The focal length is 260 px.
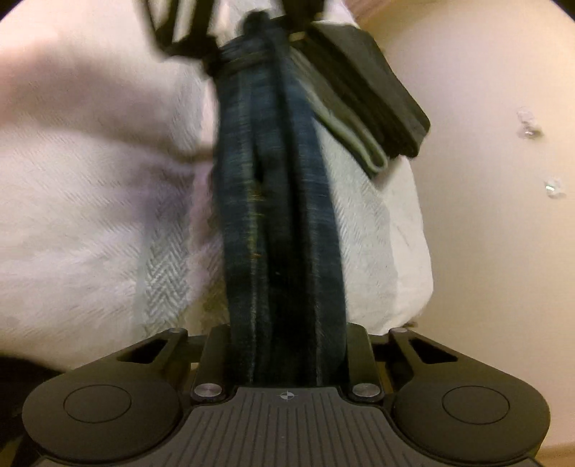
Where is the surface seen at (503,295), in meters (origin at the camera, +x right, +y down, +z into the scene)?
(1.114, 0.233, 0.983)

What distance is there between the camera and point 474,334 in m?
1.085

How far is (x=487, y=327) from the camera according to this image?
103.0cm

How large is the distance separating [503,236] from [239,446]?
4.909 feet

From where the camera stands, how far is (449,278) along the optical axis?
49.37 inches

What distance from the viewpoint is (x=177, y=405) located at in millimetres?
52

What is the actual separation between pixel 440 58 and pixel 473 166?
2.577ft

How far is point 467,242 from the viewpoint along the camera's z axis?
1.182m

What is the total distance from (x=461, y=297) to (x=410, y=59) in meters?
1.583

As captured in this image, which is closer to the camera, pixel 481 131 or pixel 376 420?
pixel 376 420

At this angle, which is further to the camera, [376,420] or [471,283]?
[471,283]

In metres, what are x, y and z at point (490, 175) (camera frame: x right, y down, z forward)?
(1.117, -0.391, 1.069)

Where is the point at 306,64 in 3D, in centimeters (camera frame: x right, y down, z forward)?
(4.0, -28.6, 34.7)

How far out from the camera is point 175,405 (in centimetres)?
5.2

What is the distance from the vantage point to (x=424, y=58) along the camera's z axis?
1.269 metres

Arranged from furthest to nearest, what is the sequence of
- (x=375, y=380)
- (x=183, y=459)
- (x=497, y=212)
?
(x=497, y=212) → (x=375, y=380) → (x=183, y=459)

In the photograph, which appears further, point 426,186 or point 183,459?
point 426,186

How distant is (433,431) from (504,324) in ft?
4.782

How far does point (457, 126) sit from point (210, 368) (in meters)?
1.717

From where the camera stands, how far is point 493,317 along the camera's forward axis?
3.311 ft

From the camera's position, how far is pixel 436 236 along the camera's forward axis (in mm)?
1335

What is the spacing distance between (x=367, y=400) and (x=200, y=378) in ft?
0.139

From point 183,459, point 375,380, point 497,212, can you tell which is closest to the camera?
point 183,459
